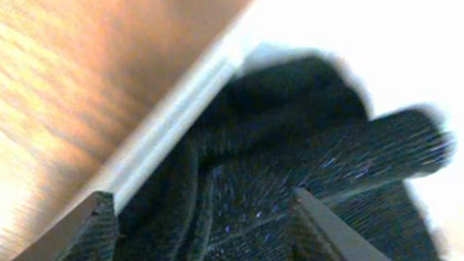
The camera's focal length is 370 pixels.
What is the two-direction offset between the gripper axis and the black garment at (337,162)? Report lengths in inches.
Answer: right 3.5, down 2.7
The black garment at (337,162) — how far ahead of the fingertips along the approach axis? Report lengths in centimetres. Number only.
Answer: 10.3
